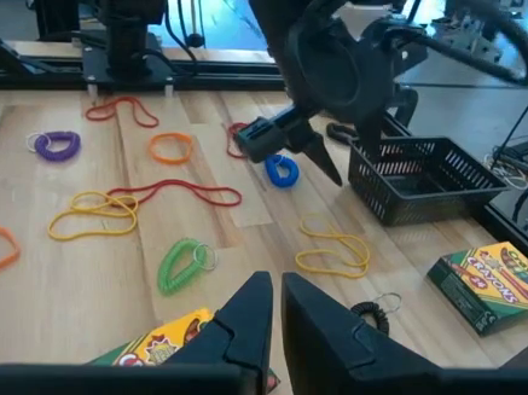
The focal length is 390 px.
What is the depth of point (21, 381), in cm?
3.5
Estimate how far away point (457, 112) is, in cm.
295.7
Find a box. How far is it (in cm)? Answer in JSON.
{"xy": [498, 289], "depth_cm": 34.2}
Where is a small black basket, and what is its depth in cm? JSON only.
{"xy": [421, 181], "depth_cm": 51.0}
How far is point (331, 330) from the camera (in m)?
0.071
